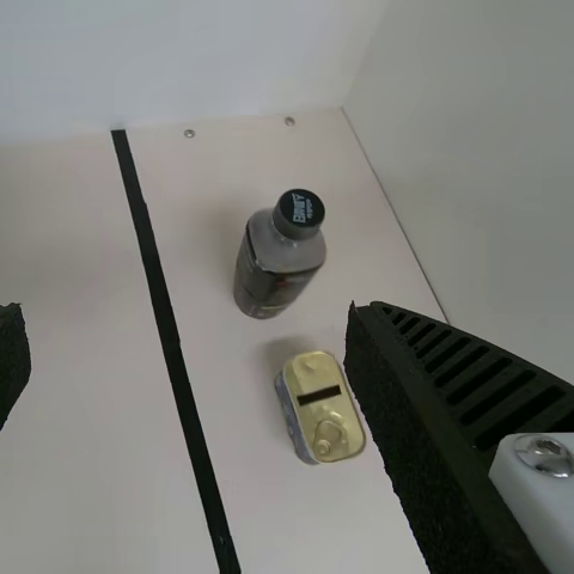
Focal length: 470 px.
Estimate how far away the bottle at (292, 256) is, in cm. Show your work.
Actual span ≈ 7.3 cm
Opposite edges: (242, 242), (321, 265)
Span in the image = √((321 − 242)² + (265 − 242)²) = 82 px
Distance = focal length × actual span ÷ span in the image = 470 × 7.3 ÷ 82 = 41.8 cm
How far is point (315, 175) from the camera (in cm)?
60.4
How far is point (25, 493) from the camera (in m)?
0.408
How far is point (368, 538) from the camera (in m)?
0.426
